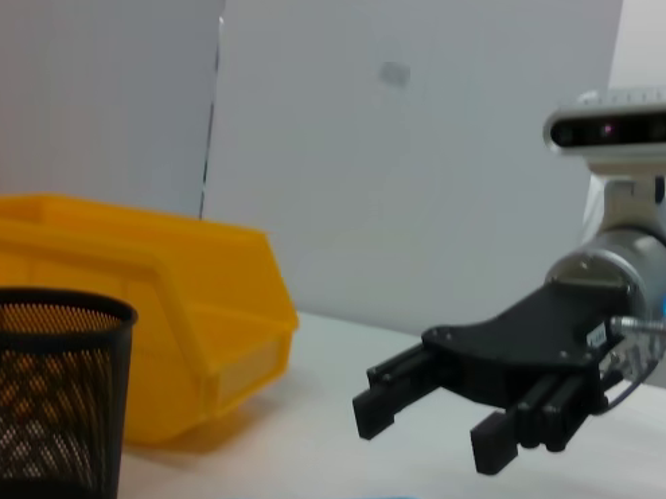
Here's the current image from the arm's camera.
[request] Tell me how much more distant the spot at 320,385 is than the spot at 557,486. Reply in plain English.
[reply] It's 5.3 inches farther away.
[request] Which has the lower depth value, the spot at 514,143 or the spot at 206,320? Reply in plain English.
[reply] That would be the spot at 206,320.
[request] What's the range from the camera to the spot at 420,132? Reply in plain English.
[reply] The camera is 32.9 inches from the spot at 420,132.
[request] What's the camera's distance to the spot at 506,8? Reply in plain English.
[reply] It's about 31.6 inches away.
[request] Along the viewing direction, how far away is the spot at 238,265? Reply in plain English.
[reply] I'd estimate 22.3 inches.
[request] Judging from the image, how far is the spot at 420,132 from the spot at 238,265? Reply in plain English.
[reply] About 13.2 inches, straight-line.
